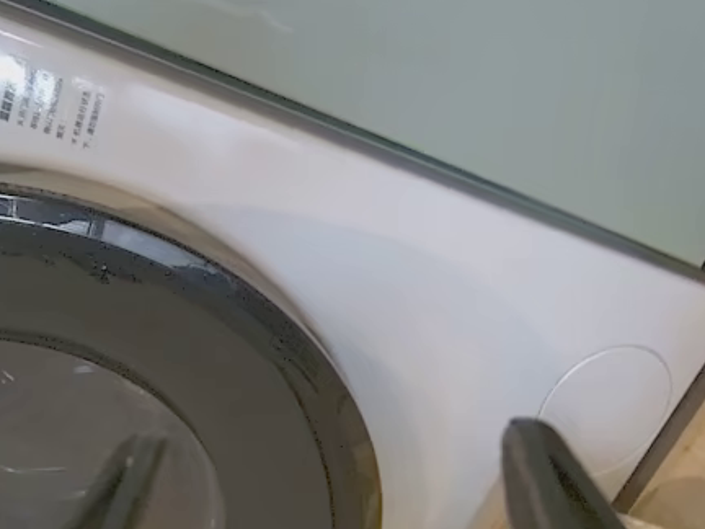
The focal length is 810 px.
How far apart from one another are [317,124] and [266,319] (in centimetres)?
10.7

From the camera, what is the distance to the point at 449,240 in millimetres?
486

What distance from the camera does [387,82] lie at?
43.9 centimetres

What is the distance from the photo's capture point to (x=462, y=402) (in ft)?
1.764

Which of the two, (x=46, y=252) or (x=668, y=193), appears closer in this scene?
(x=46, y=252)

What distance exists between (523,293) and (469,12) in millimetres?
176

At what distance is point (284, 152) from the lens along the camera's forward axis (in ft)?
1.435

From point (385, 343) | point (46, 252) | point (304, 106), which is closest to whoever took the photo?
point (46, 252)

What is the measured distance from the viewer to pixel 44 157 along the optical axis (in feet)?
1.329

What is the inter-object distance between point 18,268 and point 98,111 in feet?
0.283

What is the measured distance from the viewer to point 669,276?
546 mm

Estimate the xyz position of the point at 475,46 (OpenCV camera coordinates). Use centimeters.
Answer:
(6.6, -11.6, 44.6)

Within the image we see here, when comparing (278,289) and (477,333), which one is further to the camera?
(477,333)

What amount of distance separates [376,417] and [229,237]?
161mm

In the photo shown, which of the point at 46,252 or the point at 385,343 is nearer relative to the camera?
the point at 46,252

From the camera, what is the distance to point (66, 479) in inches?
19.41

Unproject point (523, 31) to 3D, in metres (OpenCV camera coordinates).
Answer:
(0.092, -0.125, 0.451)

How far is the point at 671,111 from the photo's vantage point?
1.627 feet

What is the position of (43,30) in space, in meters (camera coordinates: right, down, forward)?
(-0.144, -0.109, 0.383)

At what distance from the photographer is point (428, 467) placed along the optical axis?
552 mm

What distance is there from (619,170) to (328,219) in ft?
0.605

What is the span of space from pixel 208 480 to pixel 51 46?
26.3 cm

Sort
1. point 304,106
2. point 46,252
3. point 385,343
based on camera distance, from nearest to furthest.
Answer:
point 46,252, point 304,106, point 385,343
